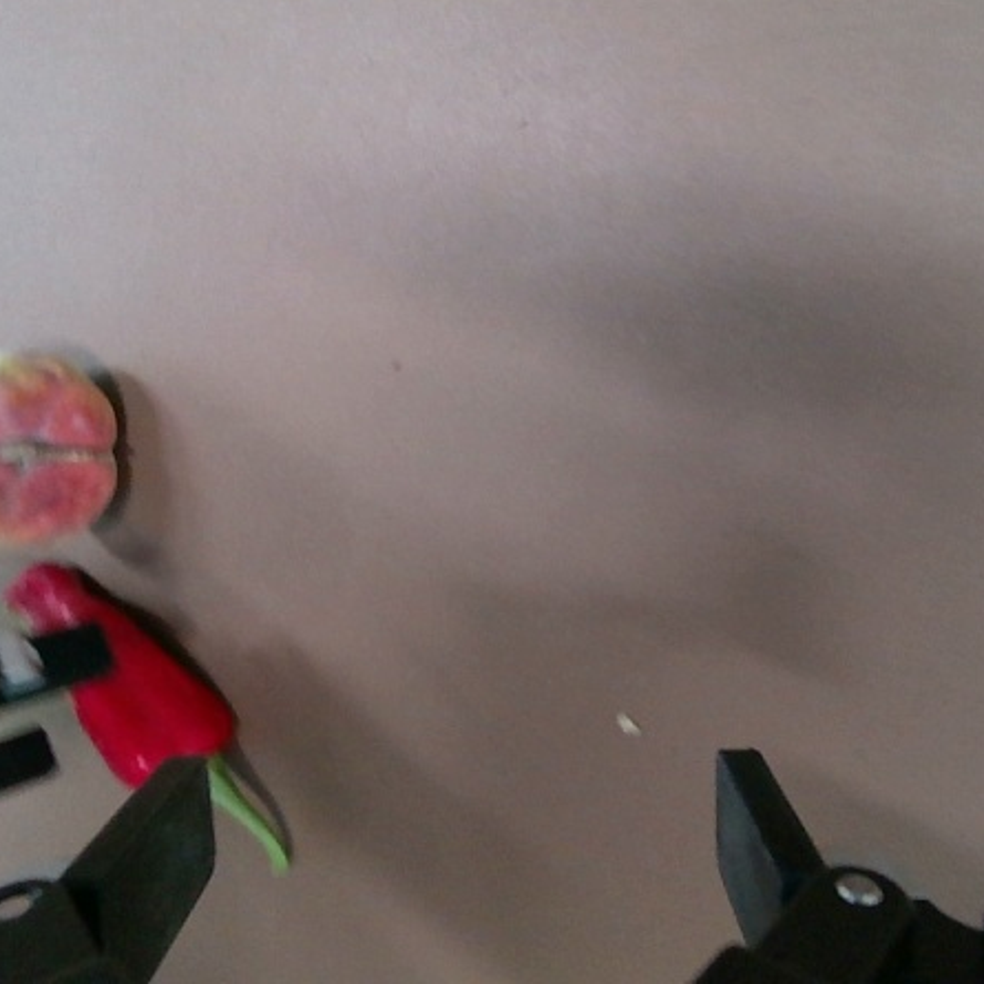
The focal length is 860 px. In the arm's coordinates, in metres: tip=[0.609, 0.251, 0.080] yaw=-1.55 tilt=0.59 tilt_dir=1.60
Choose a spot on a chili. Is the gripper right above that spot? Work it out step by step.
Chili: at (142, 699)
Going straight down, the gripper lands at: (641, 647)
Error right in the image ~ -0.189 m
Error up in the image ~ -0.047 m
Image right, in the arm's axes = (cos(yaw), sin(yaw)) = (cos(-1.55), sin(-1.55)) = (0.021, -1.000)
Image up, in the arm's axes = (-sin(yaw), cos(yaw)) = (1.000, 0.021)
Move = error right * image right + error up * image up = -0.189 * (0.021, -1.000) + (-0.047) * (1.000, 0.021) = (-0.051, 0.188) m
New position = tip + move = (0.609, 0.251) + (-0.051, 0.188) = (0.558, 0.439) m
Length of the move = sqrt((-0.051)**2 + 0.188**2) = 0.195 m
Lined up (within 0.02 m)? 0.195 >= 0.02, so no
